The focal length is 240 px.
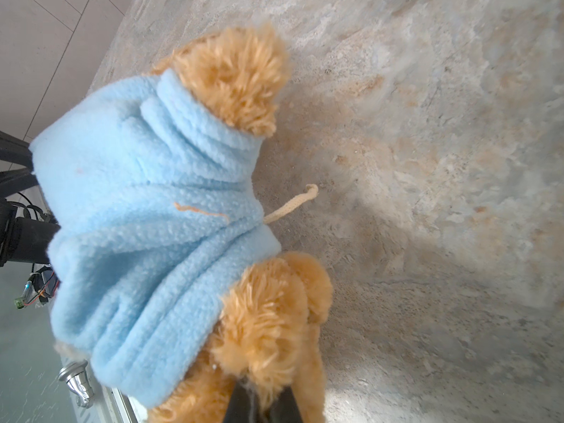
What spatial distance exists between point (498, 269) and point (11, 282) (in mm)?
758

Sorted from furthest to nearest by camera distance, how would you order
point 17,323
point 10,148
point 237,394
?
point 17,323
point 10,148
point 237,394

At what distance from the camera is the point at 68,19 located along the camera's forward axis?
47.4 cm

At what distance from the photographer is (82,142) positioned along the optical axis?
93mm

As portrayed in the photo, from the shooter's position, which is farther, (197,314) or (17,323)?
(17,323)

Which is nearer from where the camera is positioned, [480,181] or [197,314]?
[197,314]

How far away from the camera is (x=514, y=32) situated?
17.8 centimetres

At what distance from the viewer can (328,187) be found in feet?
0.66

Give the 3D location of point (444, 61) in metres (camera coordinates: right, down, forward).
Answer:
(0.113, -0.098, 0.191)

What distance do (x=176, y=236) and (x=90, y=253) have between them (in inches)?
1.07

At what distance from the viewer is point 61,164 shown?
0.10 meters

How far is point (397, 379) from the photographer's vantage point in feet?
0.49

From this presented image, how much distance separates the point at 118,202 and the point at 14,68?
659mm

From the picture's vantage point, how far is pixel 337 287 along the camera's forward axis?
178 mm

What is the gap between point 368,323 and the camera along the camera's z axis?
0.16m

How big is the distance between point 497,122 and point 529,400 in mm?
145

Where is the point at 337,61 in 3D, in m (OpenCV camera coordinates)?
(0.048, -0.125, 0.229)

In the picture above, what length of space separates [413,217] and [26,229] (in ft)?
1.57

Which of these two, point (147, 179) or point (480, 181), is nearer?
point (147, 179)

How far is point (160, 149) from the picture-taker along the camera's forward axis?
0.08 meters

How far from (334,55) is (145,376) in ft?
0.85

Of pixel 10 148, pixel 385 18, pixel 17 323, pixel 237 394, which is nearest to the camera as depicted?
pixel 237 394

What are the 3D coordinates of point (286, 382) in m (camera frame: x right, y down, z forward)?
(0.001, 0.048, 0.069)
